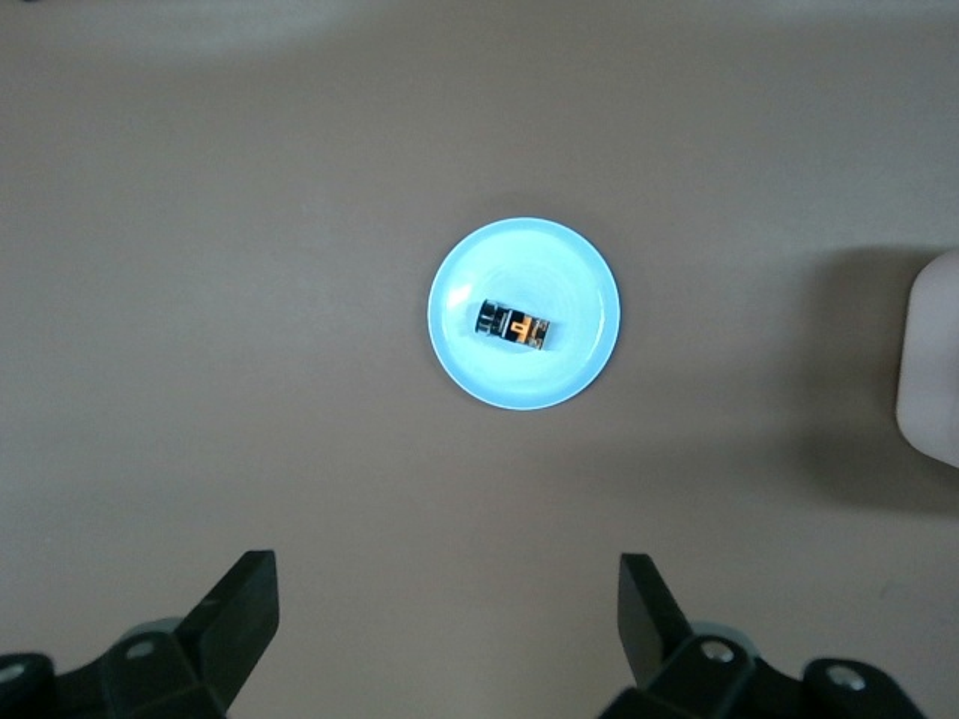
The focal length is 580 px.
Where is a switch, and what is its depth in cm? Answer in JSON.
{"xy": [513, 324], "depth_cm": 54.4}
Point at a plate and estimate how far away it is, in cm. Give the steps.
Location: (525, 376)
Endpoints: (455, 382), (592, 245)
Apparent size = √((592 − 455)² + (382 − 245)²) = 194 px
Actual size ≈ 18.7 cm
Depth = focal length × actual size ÷ apparent size = 580 × 18.7 ÷ 194 = 55.9 cm
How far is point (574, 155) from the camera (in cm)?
56.5
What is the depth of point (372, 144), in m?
0.577
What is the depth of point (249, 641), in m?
0.135
